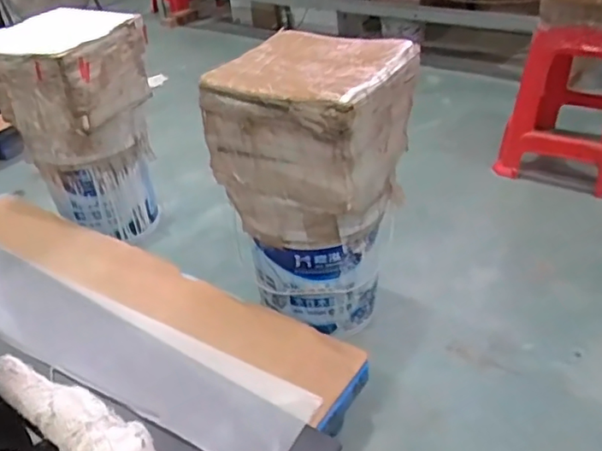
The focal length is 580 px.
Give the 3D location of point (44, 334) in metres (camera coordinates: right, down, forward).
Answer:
(-0.508, 0.216, 1.118)

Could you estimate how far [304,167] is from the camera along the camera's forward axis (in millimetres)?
1023

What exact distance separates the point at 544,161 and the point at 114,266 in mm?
1630

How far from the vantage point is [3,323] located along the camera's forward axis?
1.15m

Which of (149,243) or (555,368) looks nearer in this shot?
(555,368)

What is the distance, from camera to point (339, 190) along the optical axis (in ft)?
3.32

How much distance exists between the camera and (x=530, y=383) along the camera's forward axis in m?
1.21

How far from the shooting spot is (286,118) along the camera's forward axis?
965mm

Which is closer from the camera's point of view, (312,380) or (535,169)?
(312,380)

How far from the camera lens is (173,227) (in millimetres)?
1801

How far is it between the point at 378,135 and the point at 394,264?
71.4 centimetres

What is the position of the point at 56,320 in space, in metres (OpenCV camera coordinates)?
(-0.500, 0.195, 1.152)

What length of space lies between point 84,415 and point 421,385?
1002 mm

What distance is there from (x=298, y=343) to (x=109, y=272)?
510 mm

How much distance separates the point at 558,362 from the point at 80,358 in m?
0.99

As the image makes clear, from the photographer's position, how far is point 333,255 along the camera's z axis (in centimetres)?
116.1

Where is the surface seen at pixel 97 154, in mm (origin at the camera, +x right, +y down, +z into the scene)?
(-532, -187, 1483)

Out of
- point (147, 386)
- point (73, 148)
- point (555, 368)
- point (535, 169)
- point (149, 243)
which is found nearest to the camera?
point (147, 386)

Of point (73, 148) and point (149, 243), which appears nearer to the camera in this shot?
point (73, 148)

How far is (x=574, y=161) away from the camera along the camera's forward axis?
2.06 meters

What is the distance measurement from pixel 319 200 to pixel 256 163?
0.14 metres

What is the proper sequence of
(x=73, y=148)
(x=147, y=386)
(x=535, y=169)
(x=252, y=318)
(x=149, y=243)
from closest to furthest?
(x=147, y=386), (x=252, y=318), (x=73, y=148), (x=149, y=243), (x=535, y=169)

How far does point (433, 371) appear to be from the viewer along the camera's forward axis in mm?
1246
